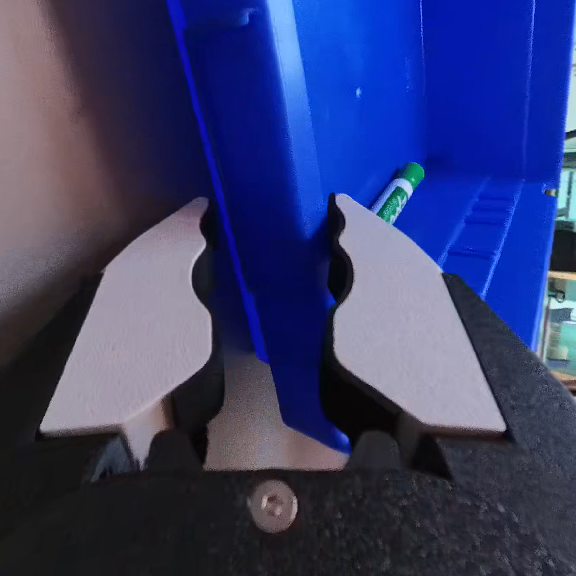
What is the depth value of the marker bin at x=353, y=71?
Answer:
8.4 inches
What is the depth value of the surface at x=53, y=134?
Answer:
3.7 inches
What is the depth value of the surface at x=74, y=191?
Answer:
4.0 inches
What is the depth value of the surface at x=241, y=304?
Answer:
6.8 inches
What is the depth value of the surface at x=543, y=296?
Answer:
8.6 inches
